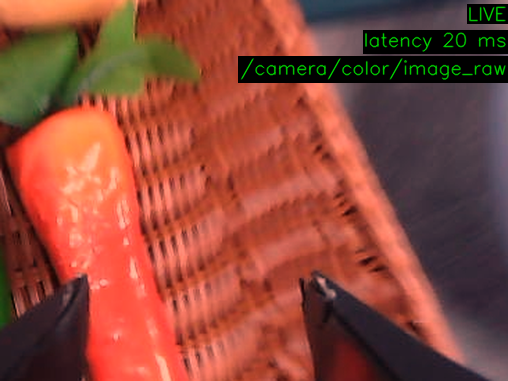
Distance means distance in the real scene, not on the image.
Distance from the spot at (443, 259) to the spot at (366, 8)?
Approximately 14.2 centimeters.
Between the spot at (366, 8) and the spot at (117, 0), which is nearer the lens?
The spot at (117, 0).
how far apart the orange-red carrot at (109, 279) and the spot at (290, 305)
Approximately 7.9 centimeters.
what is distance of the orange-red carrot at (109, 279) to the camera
Approximately 20.1 centimeters.
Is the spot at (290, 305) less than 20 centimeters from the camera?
No.
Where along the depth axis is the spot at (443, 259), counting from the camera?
Approximately 32.5 centimeters.
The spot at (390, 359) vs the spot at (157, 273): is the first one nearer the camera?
Yes.
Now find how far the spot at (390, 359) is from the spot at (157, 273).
Approximately 16.8 centimeters.
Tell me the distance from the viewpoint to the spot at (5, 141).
Approximately 22.7 centimeters.
